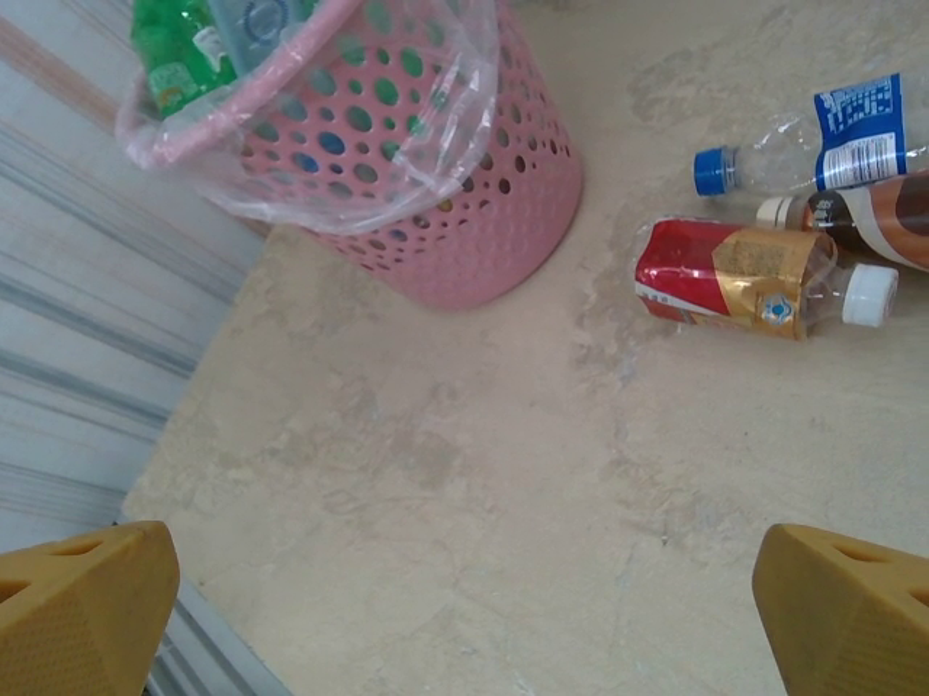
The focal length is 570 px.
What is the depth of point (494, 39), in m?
0.306
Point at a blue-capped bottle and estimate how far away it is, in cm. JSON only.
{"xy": [862, 134], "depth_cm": 31.2}
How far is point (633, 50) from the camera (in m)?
0.509
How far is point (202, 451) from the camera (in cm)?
62.4
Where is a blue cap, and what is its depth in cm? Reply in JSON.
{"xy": [711, 160], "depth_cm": 37.1}
